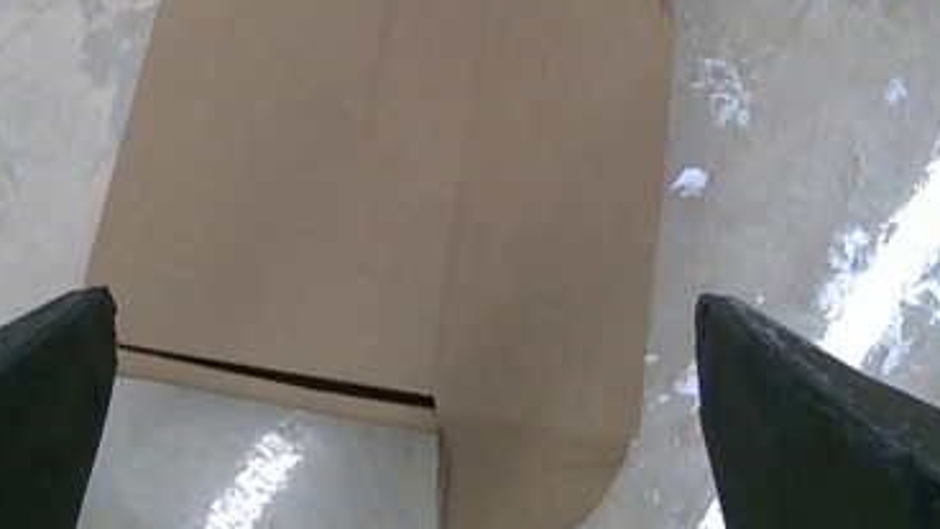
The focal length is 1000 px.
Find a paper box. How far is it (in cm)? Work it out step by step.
Location: (384, 203)
Edge pixels: (135, 104), (661, 155)
Apparent size = √((661 − 135)² + (155 − 104)²) = 528 px
True size ≈ 14.8 cm
Depth = focal length × true size / apparent size = 1000 × 14.8 / 528 = 28.0 cm
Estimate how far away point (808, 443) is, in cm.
10.2
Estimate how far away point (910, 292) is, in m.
0.298
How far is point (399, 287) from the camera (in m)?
0.263
